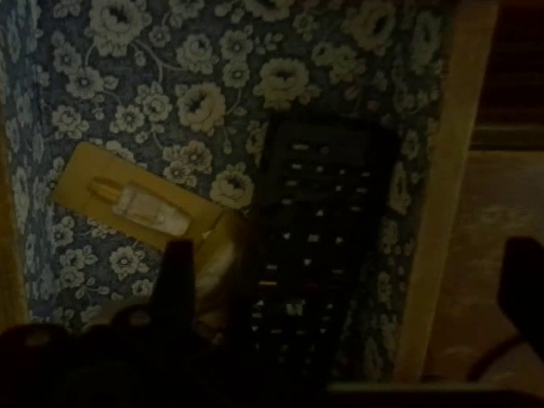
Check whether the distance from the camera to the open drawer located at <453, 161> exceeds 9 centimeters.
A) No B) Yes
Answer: B)
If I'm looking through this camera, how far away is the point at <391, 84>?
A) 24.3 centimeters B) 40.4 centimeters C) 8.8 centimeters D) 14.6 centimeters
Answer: A)
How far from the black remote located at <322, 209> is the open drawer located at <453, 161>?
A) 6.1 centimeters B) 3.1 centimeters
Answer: A)
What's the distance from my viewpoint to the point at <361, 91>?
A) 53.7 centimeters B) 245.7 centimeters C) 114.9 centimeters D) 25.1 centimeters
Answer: D)
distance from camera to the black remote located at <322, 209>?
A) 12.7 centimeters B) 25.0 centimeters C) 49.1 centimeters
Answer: B)
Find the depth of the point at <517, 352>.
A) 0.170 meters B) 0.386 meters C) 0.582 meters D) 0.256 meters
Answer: B)
